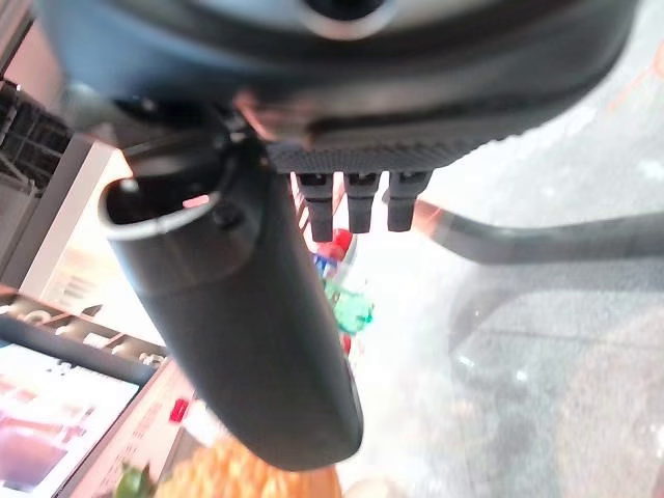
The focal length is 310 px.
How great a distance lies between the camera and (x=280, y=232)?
0.06 meters

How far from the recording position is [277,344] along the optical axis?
0.07m

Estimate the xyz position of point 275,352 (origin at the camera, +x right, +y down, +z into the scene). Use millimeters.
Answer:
(-13, 22, 72)

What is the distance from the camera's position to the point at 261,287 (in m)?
0.06

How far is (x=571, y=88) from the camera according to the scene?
49 mm

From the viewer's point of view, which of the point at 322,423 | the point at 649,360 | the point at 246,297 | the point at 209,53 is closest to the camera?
the point at 209,53

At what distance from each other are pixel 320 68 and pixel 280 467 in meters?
0.11

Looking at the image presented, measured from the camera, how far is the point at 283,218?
6.4 centimetres

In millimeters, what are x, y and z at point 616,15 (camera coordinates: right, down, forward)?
(41, -35, 43)

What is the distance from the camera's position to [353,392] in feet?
0.33

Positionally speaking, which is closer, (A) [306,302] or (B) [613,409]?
(A) [306,302]

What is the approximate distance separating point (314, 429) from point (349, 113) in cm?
8.3

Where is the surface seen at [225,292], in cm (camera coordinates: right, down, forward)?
(-2.0, 0.7, 6.1)

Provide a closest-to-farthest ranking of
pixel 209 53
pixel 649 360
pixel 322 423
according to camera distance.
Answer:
pixel 209 53, pixel 322 423, pixel 649 360

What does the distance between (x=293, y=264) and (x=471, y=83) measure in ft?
0.15

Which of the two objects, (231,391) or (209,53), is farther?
(231,391)

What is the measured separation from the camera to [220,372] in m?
0.07

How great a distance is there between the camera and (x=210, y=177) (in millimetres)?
55

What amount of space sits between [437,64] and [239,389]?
0.07 meters

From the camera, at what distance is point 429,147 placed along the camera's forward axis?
60 millimetres

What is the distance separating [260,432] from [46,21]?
0.09m

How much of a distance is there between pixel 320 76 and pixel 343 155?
19 mm
